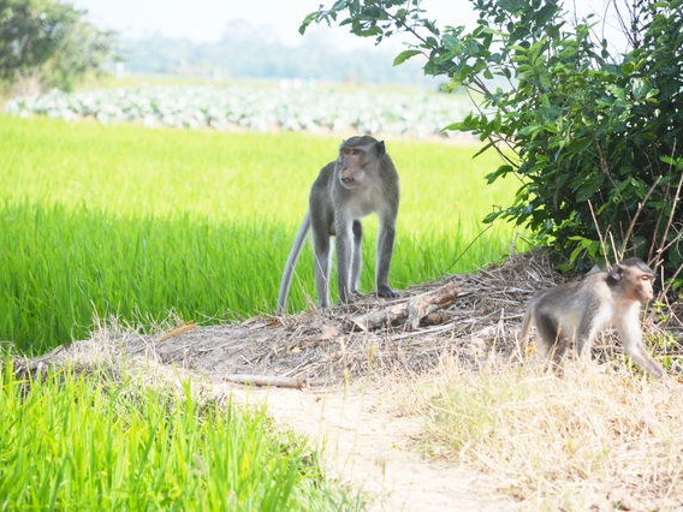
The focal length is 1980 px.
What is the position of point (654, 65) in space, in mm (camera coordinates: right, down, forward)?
(1755, -1068, 11068)

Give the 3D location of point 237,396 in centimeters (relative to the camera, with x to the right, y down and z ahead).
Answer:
(-55, 74, 1051)

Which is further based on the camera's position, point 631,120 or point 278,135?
point 278,135

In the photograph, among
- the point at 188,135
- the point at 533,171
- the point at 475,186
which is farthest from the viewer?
the point at 188,135

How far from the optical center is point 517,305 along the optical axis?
41.9 ft

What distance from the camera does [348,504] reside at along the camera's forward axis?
7465 millimetres

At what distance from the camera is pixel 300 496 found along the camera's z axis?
295 inches

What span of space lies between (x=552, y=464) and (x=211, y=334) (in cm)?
611

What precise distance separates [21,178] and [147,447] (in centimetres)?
2357

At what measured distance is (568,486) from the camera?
309 inches

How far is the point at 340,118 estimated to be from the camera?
76.4m

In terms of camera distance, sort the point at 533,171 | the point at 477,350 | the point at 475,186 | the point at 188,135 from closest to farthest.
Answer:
the point at 477,350 < the point at 533,171 < the point at 475,186 < the point at 188,135

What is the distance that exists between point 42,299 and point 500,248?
4.93 m

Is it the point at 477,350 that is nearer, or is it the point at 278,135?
the point at 477,350

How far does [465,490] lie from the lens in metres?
8.01

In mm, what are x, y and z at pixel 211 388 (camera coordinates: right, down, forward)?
(-674, 686, 10215)

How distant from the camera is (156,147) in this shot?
4571cm

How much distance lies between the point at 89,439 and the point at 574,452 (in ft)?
6.64

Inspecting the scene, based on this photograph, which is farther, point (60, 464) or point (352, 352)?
point (352, 352)

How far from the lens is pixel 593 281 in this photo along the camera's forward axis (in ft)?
32.9

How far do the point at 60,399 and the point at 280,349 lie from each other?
3434 millimetres

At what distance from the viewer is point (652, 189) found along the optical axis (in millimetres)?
10865

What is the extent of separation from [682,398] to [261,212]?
17011 mm
